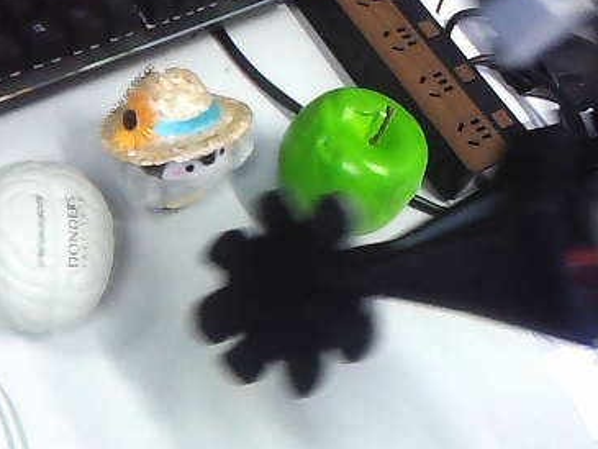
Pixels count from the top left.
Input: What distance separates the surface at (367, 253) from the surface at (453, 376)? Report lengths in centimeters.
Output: approx. 17.0 cm
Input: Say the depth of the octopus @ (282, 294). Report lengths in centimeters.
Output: approx. 28.9 cm
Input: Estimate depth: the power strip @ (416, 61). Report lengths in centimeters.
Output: approx. 50.4 cm
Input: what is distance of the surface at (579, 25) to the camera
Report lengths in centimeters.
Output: approx. 22.8 cm
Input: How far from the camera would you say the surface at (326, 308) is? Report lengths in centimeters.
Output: approx. 28.4 cm
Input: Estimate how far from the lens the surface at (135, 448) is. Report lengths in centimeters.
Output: approx. 31.9 cm
